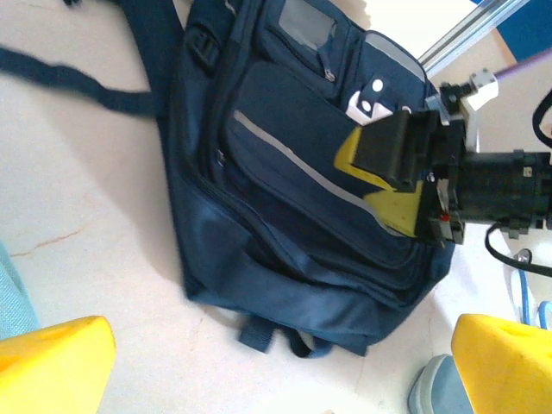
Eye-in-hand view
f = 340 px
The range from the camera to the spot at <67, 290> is 21.8 cm.
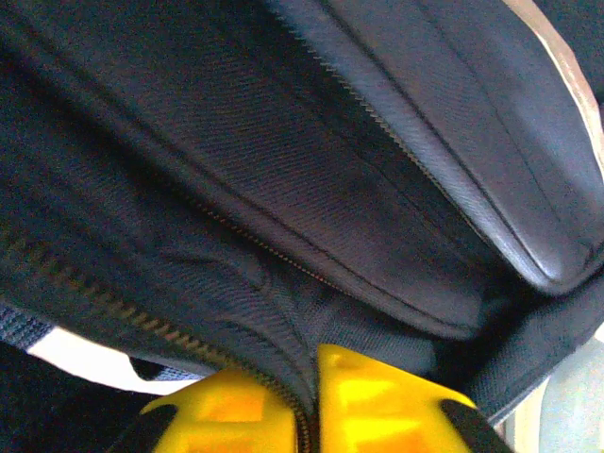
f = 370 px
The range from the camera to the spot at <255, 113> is 8.3 cm.
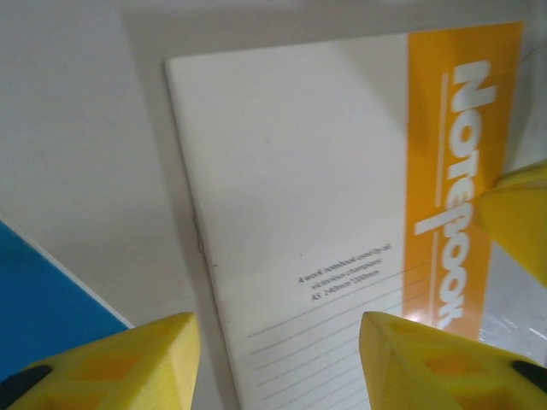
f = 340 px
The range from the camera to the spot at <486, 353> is 6.6 cm.
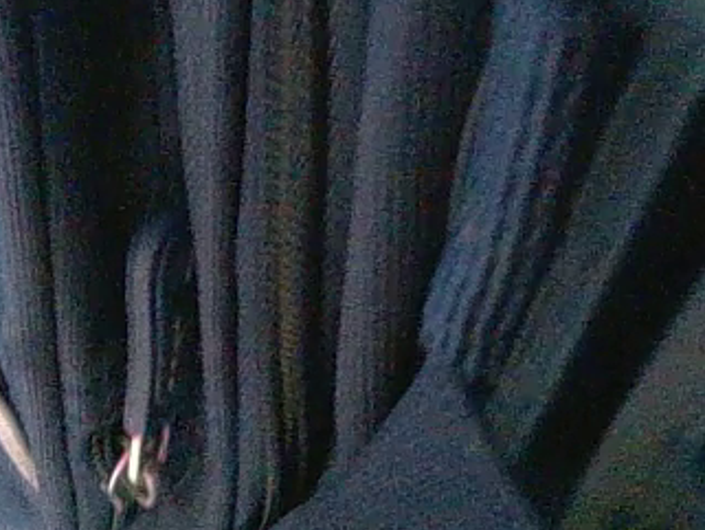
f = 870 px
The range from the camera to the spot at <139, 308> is 9.9 cm.
